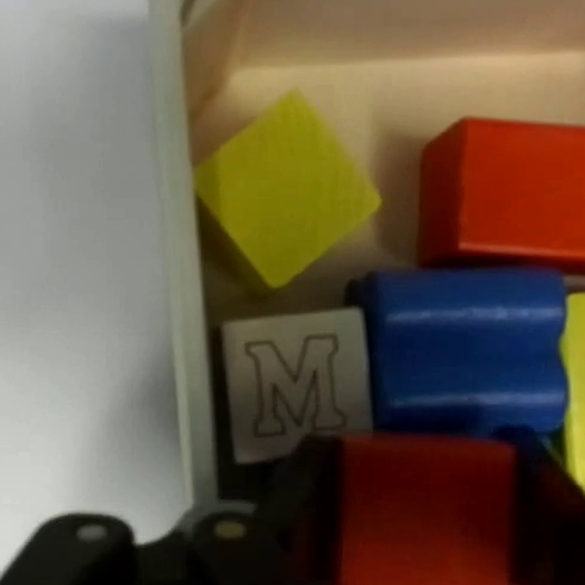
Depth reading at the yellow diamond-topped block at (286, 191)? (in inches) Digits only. 7.5
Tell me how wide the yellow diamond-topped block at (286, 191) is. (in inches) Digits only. 1.4
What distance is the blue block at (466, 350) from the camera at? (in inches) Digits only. 7.3
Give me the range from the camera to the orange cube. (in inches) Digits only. 6.1
